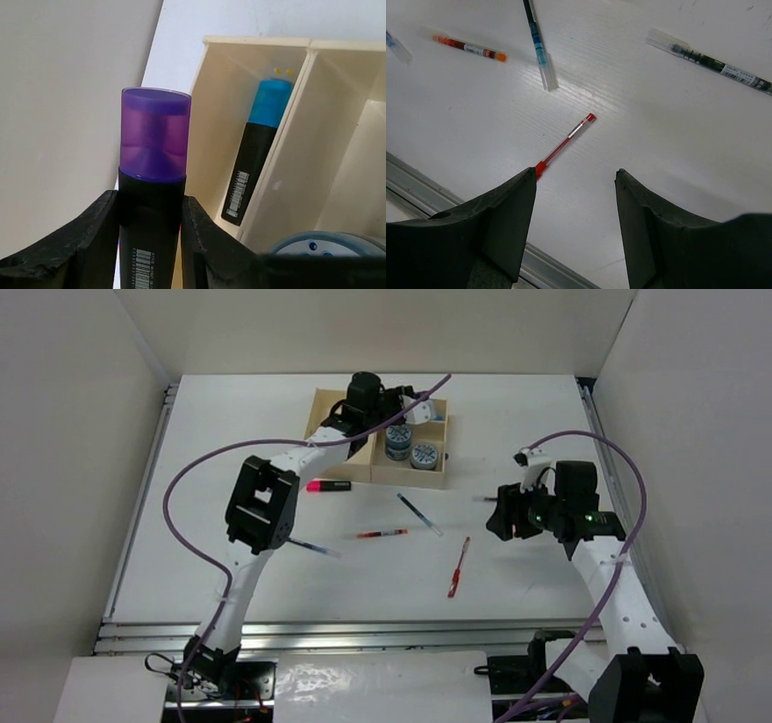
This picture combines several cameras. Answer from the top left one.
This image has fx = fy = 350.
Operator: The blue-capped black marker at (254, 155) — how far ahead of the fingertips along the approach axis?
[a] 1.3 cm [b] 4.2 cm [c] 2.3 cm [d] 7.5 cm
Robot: d
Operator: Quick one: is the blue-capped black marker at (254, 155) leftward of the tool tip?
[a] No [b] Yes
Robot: a
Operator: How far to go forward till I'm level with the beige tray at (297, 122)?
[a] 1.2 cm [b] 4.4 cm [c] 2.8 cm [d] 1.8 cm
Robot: b
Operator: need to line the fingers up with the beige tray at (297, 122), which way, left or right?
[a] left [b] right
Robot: b
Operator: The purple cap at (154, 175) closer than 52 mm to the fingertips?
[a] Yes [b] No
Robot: a
